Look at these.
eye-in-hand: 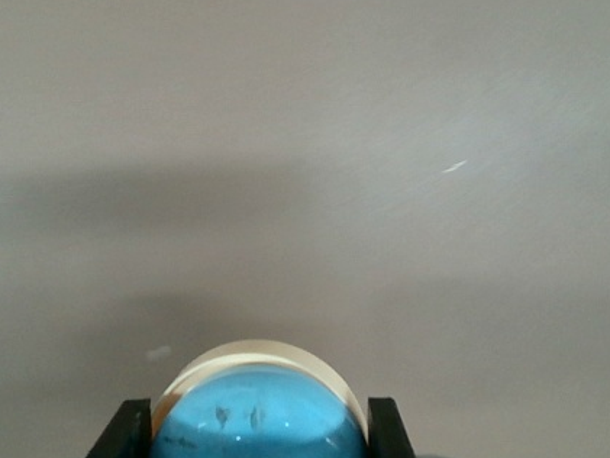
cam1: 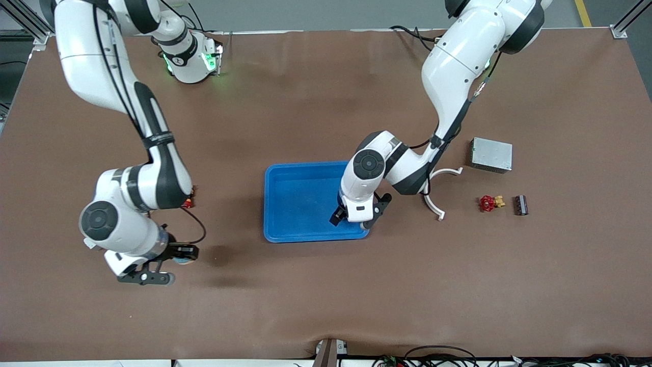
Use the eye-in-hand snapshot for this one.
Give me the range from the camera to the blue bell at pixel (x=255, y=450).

12.8 cm

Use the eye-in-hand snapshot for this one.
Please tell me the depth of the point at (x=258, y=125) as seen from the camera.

26.4 cm

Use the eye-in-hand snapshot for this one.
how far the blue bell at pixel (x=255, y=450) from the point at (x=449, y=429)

17.7 cm

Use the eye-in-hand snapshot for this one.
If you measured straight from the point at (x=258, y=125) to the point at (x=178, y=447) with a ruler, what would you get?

16.6 cm

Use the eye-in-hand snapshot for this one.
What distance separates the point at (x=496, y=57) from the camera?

26.3 cm

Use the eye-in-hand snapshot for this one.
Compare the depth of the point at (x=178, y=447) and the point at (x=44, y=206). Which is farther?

the point at (x=44, y=206)

